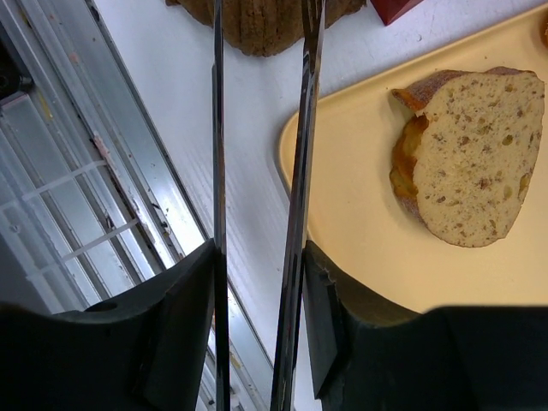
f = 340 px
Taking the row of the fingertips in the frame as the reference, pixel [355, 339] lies below it.
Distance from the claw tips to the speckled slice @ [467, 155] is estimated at 153 millimetres.
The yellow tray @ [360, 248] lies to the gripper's right.
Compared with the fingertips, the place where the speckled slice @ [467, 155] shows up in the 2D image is higher.
